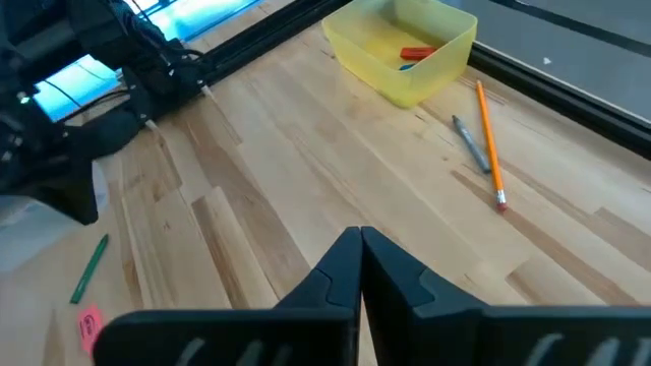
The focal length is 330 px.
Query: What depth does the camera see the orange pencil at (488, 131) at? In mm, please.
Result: Approximately 371mm
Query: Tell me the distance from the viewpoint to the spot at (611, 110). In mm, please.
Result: Approximately 334mm
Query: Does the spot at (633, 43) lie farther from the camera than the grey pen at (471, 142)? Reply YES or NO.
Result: YES
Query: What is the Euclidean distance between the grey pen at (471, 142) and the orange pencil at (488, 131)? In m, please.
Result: Approximately 0.023m
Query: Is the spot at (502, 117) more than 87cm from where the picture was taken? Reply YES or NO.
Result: NO
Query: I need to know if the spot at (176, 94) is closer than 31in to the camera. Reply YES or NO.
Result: YES
